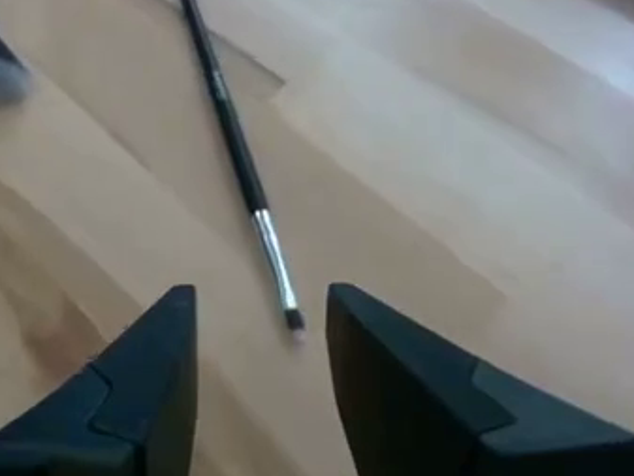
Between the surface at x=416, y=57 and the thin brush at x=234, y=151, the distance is 77 mm.
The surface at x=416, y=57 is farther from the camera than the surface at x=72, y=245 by 46 mm.
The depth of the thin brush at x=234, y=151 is 195 mm.
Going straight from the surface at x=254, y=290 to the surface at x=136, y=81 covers 88 mm.
